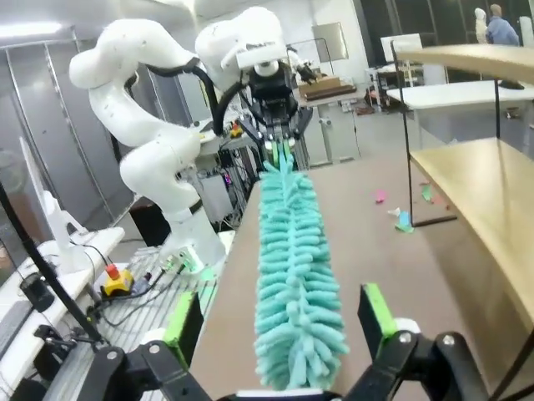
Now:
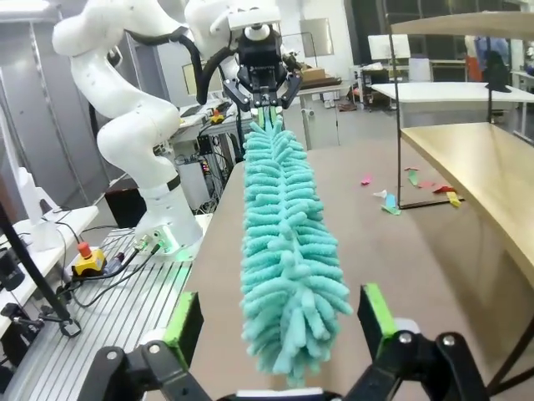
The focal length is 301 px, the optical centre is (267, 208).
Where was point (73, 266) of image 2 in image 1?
[101, 286]
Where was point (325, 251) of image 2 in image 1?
[327, 298]
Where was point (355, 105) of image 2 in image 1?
[372, 108]
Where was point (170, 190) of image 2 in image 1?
[192, 213]
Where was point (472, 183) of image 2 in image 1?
[473, 212]
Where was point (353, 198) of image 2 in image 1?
[368, 217]
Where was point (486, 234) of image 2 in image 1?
hidden
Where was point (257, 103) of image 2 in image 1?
[270, 136]
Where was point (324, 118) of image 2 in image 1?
[342, 124]
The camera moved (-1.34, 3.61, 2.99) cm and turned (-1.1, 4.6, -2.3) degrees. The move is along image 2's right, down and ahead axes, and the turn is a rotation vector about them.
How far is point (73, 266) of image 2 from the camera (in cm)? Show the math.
Same point in image 1: (101, 286)
Lens distortion: too large to triangulate
Estimated depth: about 75.2 cm
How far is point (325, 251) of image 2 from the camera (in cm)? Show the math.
Same point in image 1: (327, 298)
Lens distortion: small
With the camera's turn undone = (327, 298) rotated by (1.1, -4.6, 2.3) degrees = (299, 293)
Shift in y = 293 - 251 = 42 px
Pixels from centre = 293 - 208 = 85 px
Depth = (focal length * move down - pixels from centre * move ahead) / shift = (301 * 3.61 - 85 * 2.99) / 42 = (1086.61 - 254.15) / 42 = 832.46 / 42 = 19.8 cm
